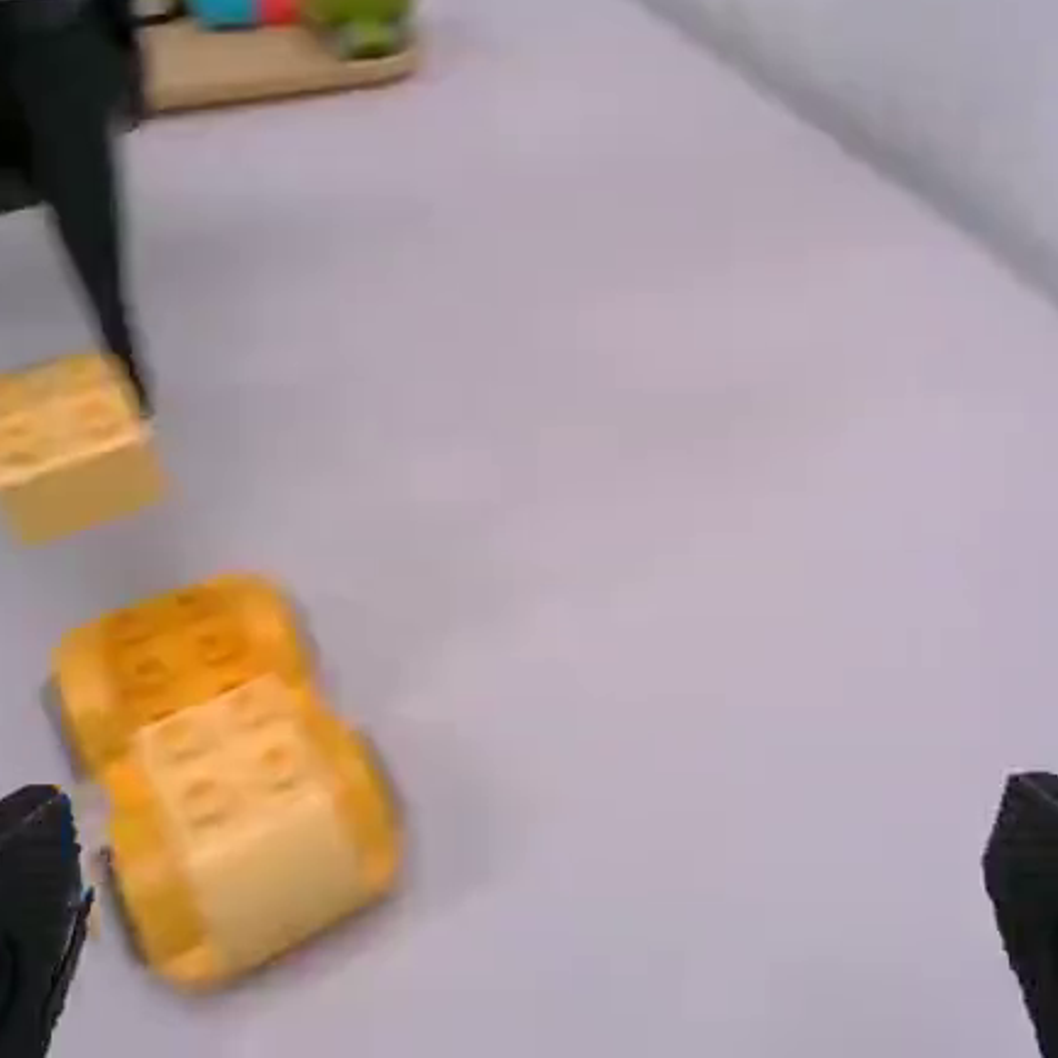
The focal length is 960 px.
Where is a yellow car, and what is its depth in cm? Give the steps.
Position in the image: (250, 831)
Endpoints: (111, 817), (352, 731)
Span in pixels = sqrt((352 - 111)^2 + (817 - 731)^2) = 256 px
True span ≈ 5.3 cm
Distance from the camera = focal length * true span / span in pixels = 960 * 5.3 / 256 = 19.9 cm
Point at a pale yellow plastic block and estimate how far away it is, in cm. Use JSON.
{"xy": [54, 433], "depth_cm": 19.8}
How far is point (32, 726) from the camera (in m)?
0.25
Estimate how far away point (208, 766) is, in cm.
20.4
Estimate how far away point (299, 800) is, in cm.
20.1
